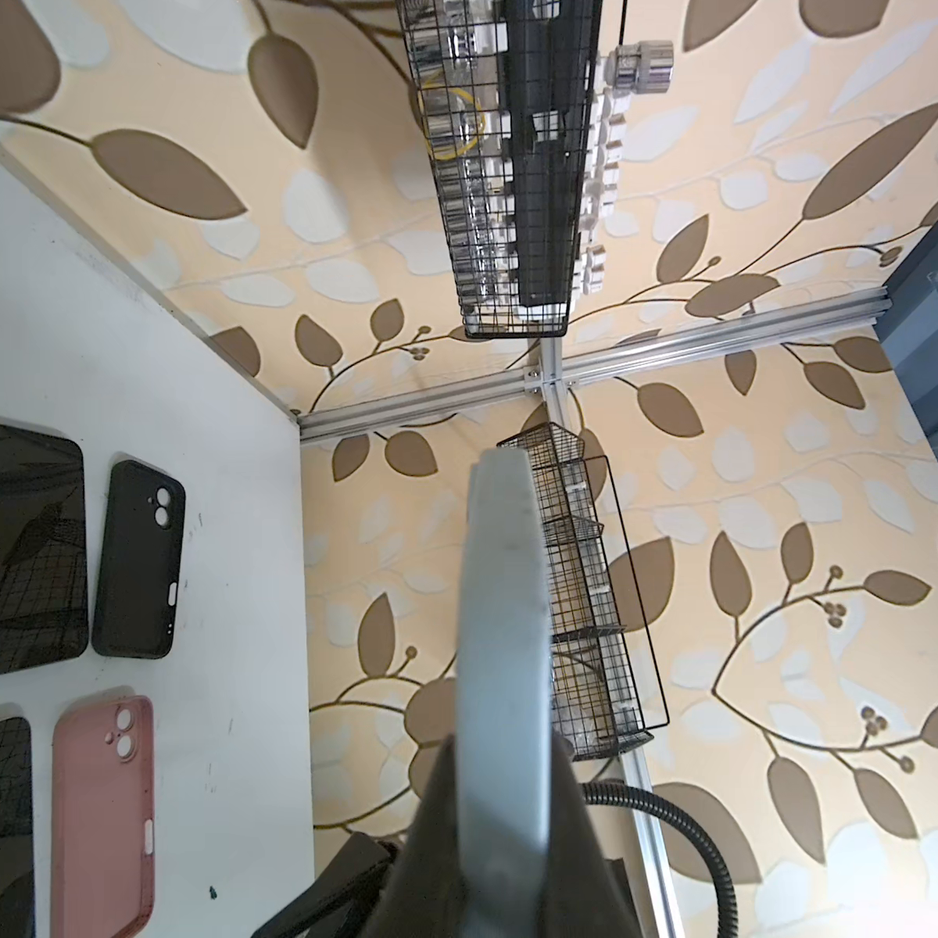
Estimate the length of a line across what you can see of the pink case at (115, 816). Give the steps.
Actual size ≈ 7.6 cm
Opposite edges: (51, 816), (154, 816)
Apparent size = 154 - 51 = 103 px
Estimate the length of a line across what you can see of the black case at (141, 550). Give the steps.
Actual size ≈ 15.3 cm
Opposite edges: (130, 657), (151, 467)
Apparent size = sqrt((151 - 130)^2 + (657 - 467)^2) = 191 px
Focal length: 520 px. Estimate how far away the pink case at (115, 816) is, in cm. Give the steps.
Distance = focal length * actual size / apparent size = 520 * 7.6 / 103 = 38.4 cm
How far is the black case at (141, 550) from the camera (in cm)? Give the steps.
Distance = focal length * actual size / apparent size = 520 * 15.3 / 191 = 41.7 cm
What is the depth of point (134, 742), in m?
0.40
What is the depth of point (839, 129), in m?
0.54
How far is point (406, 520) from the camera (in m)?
0.83
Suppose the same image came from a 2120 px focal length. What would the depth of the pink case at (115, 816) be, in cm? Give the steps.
Distance = focal length * actual size / apparent size = 2120 * 7.6 / 103 = 156.4 cm
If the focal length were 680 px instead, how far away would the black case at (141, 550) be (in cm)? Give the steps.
Distance = focal length * actual size / apparent size = 680 * 15.3 / 191 = 54.5 cm
